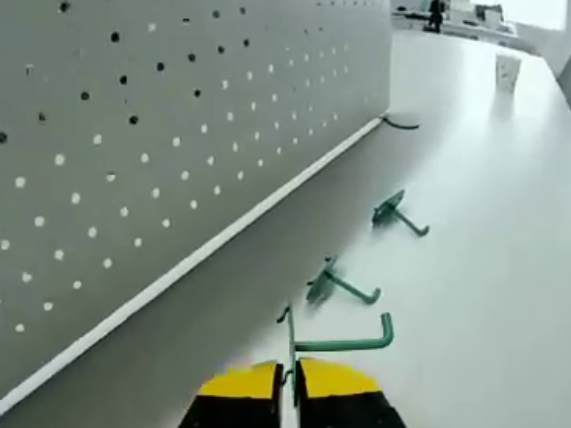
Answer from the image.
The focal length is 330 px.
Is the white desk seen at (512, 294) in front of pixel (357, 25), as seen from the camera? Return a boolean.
true

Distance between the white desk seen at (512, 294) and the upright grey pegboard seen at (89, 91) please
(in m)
0.308 meters

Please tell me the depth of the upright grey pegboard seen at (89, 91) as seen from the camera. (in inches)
5.8 inches

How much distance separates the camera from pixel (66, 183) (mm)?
153 millimeters

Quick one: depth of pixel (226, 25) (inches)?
7.9 inches

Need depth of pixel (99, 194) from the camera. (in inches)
6.8 inches

